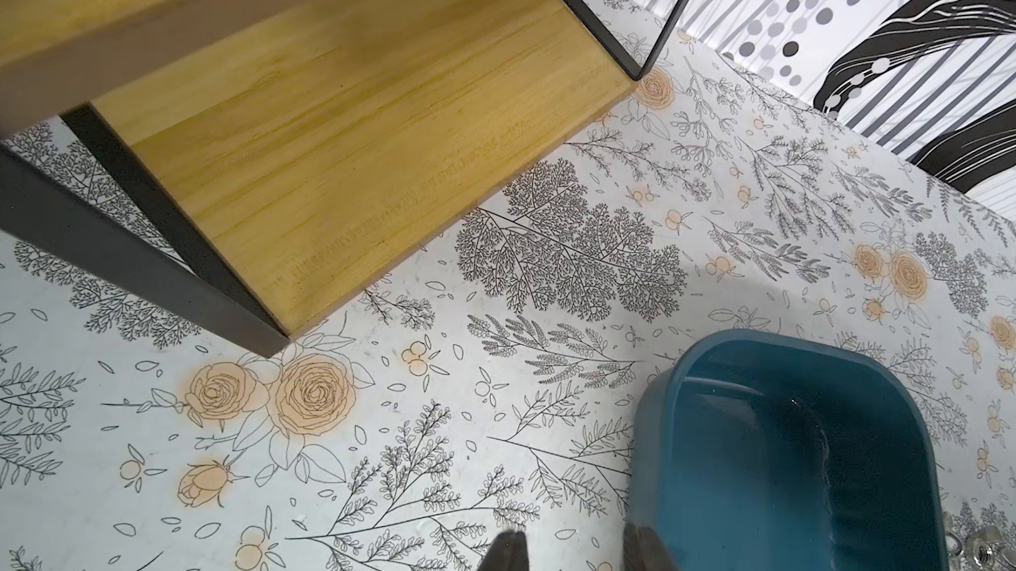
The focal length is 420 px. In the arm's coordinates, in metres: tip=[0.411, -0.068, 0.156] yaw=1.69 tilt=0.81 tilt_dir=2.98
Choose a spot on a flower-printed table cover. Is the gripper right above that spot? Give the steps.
Flower-printed table cover: pixel (226, 514)
Where the gripper would land: (493, 486)
Gap right in the image ≈ -0.122 m
Gap up in the image ≈ -0.008 m
Image right, in the arm's axes = (cos(yaw), sin(yaw)) = (cos(1.69), sin(1.69)) = (-0.119, 0.993)
Image up, in the arm's axes = (-sin(yaw), cos(yaw)) = (-0.993, -0.119)
Move = gap right × image right + gap up × image up = -0.122 × (-0.119, 0.993) + (-0.008) × (-0.993, -0.119) = (0.022, -0.120) m
Goal = tip + move = (0.411, -0.068) + (0.022, -0.120) = (0.433, -0.188) m
Distance to move = √(0.022² + (-0.120)²) = 0.122 m
Lined up (within 0.02 m)? 0.122 ≥ 0.02, so no
